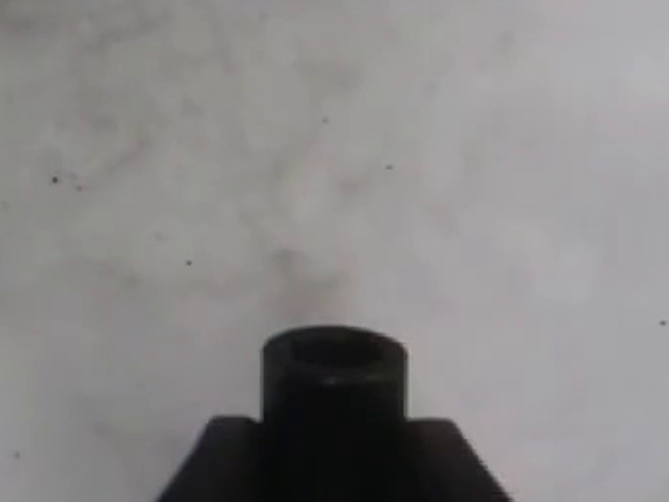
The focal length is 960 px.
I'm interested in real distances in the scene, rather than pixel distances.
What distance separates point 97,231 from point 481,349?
0.09 metres

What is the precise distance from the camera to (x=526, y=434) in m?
0.23

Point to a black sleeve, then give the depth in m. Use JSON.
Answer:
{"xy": [329, 386], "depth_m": 0.110}

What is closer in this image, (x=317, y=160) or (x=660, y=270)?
(x=317, y=160)

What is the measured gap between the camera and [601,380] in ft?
0.76

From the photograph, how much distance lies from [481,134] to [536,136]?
0.56 inches

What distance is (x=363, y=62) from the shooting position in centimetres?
20.8

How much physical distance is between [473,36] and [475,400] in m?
0.08

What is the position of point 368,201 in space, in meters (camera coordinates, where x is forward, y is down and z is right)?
(0.210, -0.011, 0.008)

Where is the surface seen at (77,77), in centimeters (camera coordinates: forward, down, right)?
(18.8, -3.4, -5.0)

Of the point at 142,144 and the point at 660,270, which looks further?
the point at 660,270

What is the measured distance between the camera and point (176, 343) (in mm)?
198

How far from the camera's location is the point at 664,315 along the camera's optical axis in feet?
0.78

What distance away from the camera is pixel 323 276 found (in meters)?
0.21

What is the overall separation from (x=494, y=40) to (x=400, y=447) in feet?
0.43

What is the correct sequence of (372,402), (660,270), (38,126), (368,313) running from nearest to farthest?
(372,402)
(38,126)
(368,313)
(660,270)

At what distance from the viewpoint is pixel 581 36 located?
22.6 cm

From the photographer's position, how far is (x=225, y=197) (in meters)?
0.20
